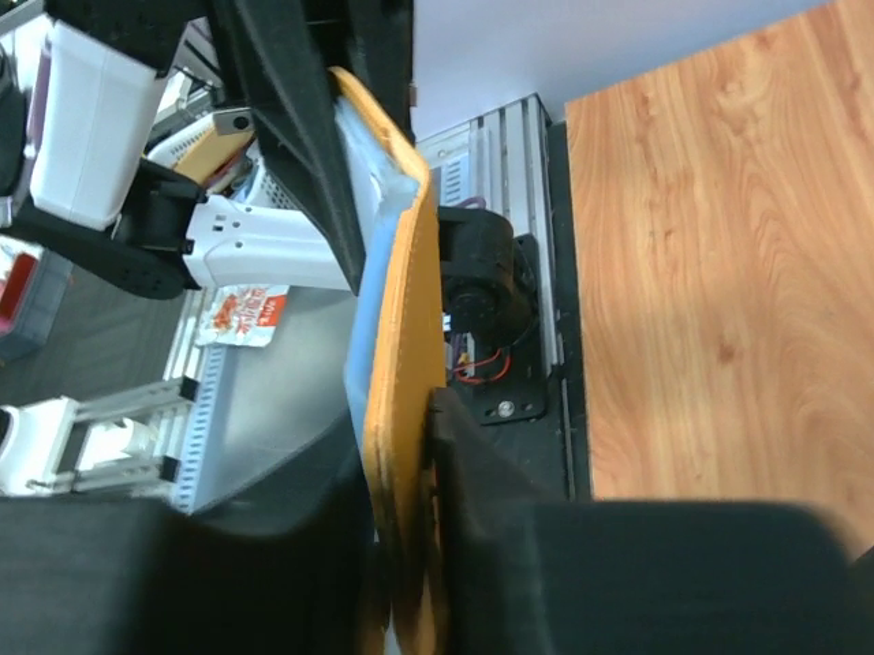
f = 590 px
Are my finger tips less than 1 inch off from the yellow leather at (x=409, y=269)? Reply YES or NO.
NO
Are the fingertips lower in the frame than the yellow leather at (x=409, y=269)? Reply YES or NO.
YES
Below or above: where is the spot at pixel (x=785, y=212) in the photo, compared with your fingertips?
above
